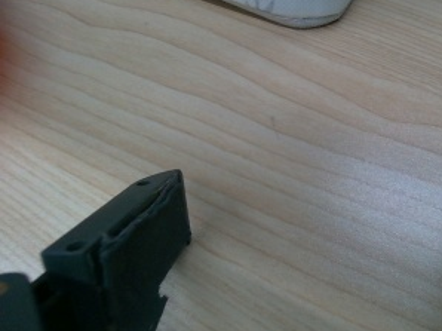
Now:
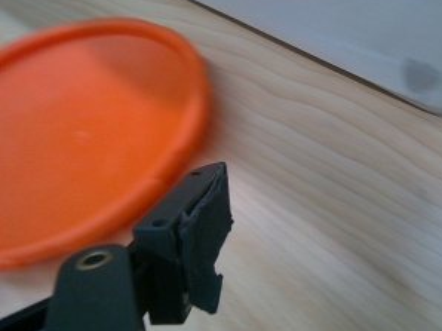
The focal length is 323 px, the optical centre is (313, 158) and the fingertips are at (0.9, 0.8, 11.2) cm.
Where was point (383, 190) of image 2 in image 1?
[224, 125]
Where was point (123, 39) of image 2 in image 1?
out of view
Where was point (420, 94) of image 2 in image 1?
[267, 0]
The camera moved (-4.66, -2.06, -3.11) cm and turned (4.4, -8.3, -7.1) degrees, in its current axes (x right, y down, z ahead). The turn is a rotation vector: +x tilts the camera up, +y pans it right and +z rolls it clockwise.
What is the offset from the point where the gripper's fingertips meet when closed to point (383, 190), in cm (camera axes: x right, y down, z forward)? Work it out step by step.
Match in image 1: (224, 125)
Lens distortion: small
Corrected for the turn = (224, 125) rotated by (-4.4, 8.3, 7.1) degrees = (276, 143)
Disparity in x = 276 - 383 = -107 px
Pixels from centre = 276 - 313 = -37 px
Depth = (focal length × move right - pixels from centre × move ahead) / disparity = (323 × (-4.66) - (-37) × (-3.11)) / (-107) = (-1505.18 - 115.07) / (-107) = -1620.25 / (-107) = 15.1 cm
Right of the camera = (x - centre x) × depth / focal length = (383 - 313) × 15.1 / 323 = 3.3 cm
Down from the camera = (y - centre y) × depth / focal length = (190 - 158) × 15.1 / 323 = 1.5 cm
From the fingertips = (right, down, depth) - fingertips = (3.3, 1.5, 15.1) - (0.9, 0.8, 11.2) = (2.4, 0.7, 3.9) cm
If I closed now, would that point be between the fingertips? no
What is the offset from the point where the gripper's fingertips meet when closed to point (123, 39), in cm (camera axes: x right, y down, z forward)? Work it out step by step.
Match in image 1: out of view, so can't triangulate
Estimated depth ≈ 19.9 cm
Right of the camera = (x - centre x) × depth / focal length = (123 - 313) × 19.9 / 323 = -11.7 cm
Down from the camera = (y - centre y) × depth / focal length = (39 - 158) × 19.9 / 323 = -7.3 cm
From the fingertips = (right, down, depth) - fingertips = (-11.7, -7.3, 19.9) - (0.9, 0.8, 11.2) = (-12.6, -8.1, 8.7) cm
If I closed now, would that point be between the fingertips? no
